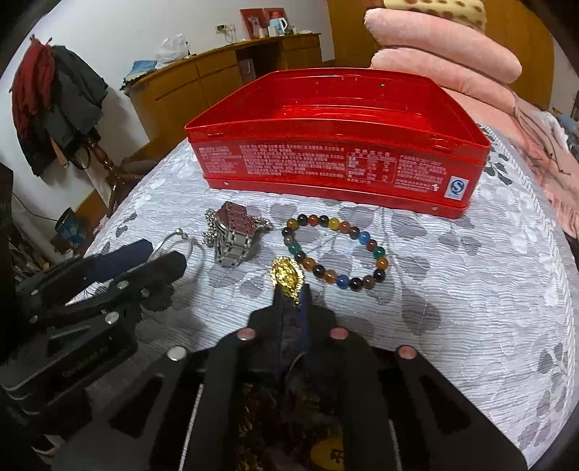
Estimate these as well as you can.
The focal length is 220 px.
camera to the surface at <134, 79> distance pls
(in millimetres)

887 millimetres

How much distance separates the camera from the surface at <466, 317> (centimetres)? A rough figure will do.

10 centimetres

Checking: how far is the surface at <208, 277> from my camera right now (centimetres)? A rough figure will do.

15 centimetres

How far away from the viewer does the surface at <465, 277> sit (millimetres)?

112 millimetres

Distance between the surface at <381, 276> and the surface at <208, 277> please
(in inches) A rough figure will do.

4 inches

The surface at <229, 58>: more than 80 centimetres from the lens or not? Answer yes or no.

yes

